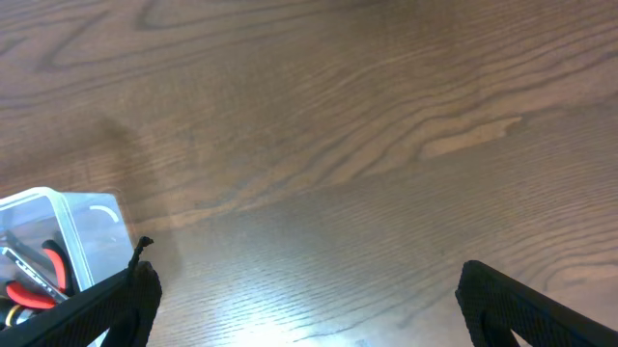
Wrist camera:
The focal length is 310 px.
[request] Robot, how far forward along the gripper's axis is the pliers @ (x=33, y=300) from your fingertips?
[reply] 0.202 m
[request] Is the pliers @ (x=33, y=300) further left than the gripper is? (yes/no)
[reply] Yes
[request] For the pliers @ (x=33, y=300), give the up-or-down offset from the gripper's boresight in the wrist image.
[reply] Down 0.225 m
